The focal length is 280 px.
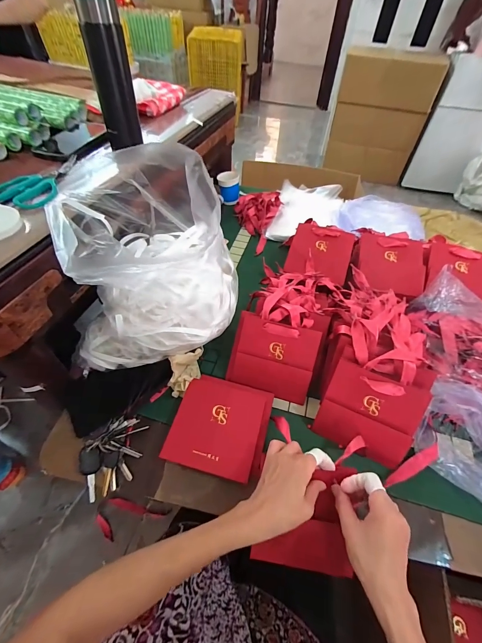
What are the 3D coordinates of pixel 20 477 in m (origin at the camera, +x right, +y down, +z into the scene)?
(-0.655, 0.464, 0.846)

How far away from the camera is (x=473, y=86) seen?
1627 millimetres

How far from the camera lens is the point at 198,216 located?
440mm

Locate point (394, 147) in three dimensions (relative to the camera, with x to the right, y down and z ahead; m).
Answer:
(1.051, -1.193, 1.951)

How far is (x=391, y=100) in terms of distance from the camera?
1791mm

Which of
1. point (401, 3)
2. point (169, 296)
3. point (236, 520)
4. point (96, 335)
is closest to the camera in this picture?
point (236, 520)

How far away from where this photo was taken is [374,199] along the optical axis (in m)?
0.83

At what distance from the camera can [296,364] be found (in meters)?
0.51

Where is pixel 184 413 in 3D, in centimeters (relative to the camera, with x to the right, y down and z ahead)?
(-9.4, 15.4, 47.5)

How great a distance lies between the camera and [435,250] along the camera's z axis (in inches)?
25.91

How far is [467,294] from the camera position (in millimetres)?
528

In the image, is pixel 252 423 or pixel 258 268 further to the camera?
pixel 258 268

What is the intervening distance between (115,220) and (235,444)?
429 mm

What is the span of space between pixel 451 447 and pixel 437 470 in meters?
0.06

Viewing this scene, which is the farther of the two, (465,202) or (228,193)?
(465,202)

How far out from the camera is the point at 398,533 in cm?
32.6

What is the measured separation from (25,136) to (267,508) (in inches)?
29.25

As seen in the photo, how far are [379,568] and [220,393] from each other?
1.000 ft

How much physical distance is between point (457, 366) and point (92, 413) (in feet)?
3.30

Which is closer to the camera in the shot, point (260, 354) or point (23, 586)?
point (260, 354)

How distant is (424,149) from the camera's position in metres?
1.91

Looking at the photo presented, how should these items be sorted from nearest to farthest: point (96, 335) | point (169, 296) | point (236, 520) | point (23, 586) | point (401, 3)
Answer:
point (236, 520) < point (169, 296) < point (96, 335) < point (23, 586) < point (401, 3)

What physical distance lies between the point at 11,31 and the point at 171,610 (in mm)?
1852
